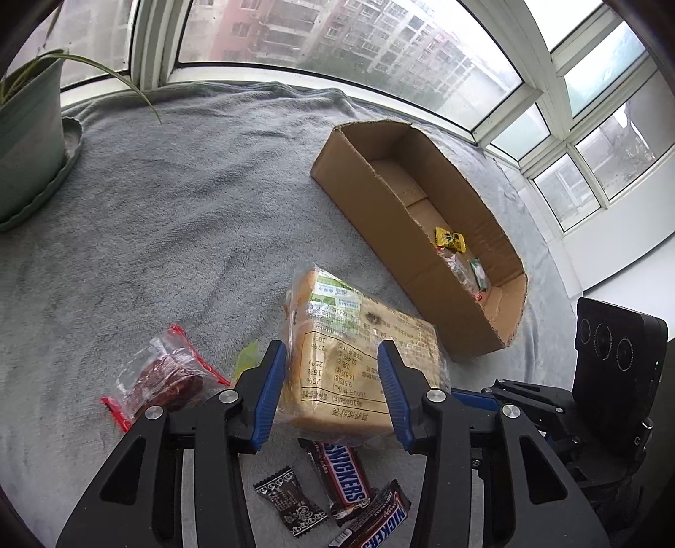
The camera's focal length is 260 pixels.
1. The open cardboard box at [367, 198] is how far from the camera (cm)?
21.2
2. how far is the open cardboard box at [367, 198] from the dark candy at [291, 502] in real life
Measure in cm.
23.5
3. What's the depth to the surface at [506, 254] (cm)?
29.1
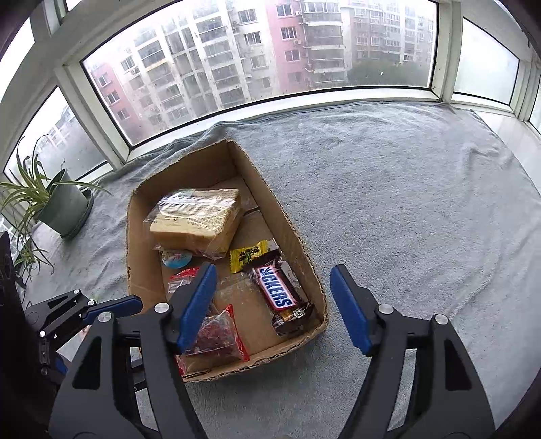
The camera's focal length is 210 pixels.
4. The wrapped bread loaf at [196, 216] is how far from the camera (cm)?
21.4
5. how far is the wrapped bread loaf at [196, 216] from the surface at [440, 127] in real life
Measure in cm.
49.8
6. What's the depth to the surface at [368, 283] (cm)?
19.0
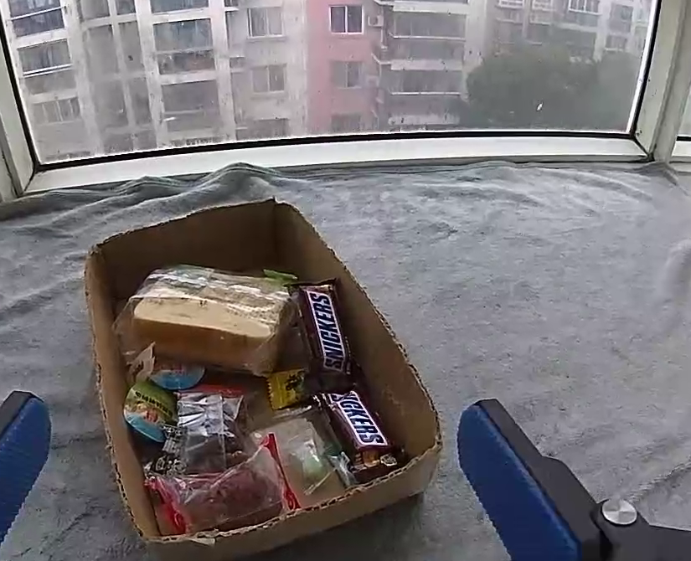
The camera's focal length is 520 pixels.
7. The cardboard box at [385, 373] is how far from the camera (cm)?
32.2
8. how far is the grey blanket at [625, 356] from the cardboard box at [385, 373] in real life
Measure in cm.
22.0
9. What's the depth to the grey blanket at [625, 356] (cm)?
38.5
